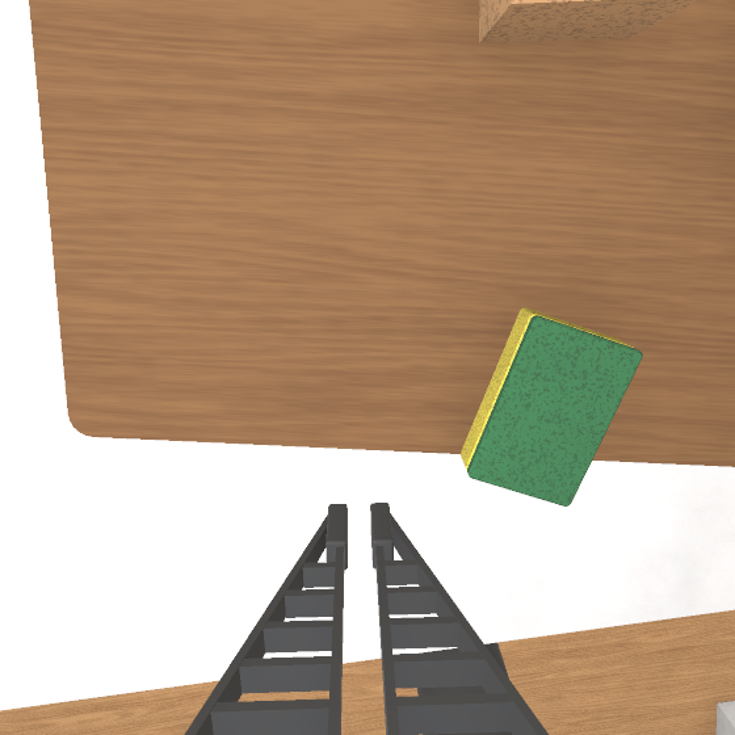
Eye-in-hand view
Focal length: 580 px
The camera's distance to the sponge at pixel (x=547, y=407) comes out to 28 centimeters.
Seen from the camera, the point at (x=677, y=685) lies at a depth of 113 centimeters.
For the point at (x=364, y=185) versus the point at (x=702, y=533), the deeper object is the point at (x=702, y=533).
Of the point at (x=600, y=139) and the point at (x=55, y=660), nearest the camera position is the point at (x=600, y=139).
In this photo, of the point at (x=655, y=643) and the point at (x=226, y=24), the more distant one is the point at (x=655, y=643).
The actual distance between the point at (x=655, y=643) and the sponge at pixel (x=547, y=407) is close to 107 centimeters.
